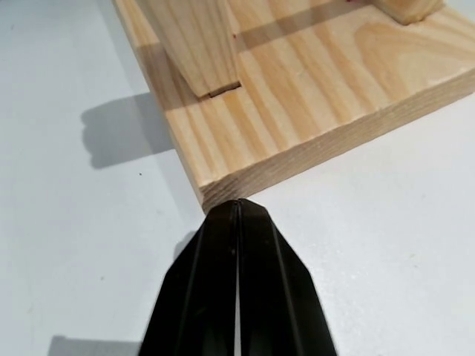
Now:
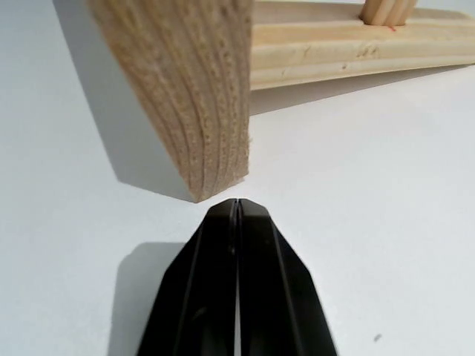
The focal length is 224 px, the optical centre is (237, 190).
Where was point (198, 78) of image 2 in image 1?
moved
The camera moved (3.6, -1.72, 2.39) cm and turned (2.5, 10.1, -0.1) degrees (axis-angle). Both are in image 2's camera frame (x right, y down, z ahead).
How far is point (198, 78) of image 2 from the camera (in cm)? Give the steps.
Match in image 1: it moved, so can't triangulate
Depth ~ 7.0 cm
